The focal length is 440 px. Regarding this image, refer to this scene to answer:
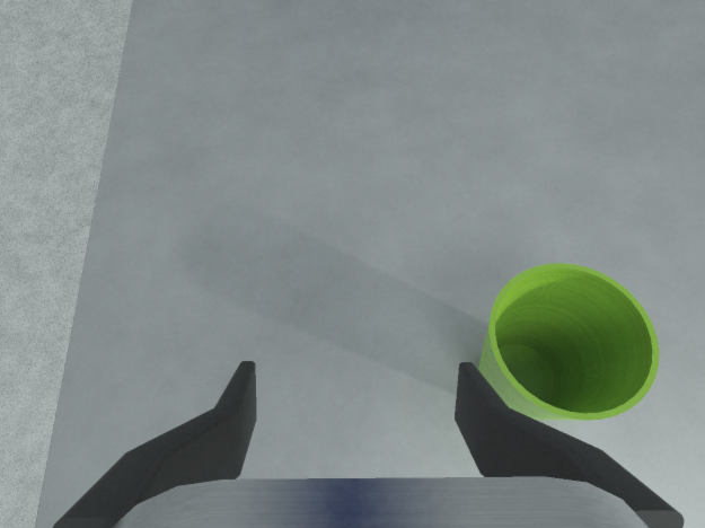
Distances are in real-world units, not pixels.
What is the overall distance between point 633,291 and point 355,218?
8.94 inches

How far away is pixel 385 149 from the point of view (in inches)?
16.57

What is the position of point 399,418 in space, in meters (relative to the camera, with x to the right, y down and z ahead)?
(0.034, 0.110, 0.318)

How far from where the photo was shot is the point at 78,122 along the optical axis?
5.690 feet

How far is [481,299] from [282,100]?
28.6cm

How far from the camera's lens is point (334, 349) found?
1.128 ft

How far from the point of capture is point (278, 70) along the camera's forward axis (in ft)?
1.576

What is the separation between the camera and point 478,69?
453 millimetres

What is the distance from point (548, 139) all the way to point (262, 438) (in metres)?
0.355

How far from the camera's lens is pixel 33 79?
6.130 ft

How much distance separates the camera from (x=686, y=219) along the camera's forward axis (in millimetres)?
361

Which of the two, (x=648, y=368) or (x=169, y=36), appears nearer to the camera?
(x=648, y=368)

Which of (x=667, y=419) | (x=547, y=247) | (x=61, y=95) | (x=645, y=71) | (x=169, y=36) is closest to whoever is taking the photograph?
(x=667, y=419)

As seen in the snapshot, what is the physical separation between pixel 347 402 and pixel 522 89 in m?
0.340

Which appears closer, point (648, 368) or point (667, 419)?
point (648, 368)

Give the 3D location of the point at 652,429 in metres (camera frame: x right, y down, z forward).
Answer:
(0.202, 0.111, 0.299)

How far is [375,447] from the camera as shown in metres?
0.311
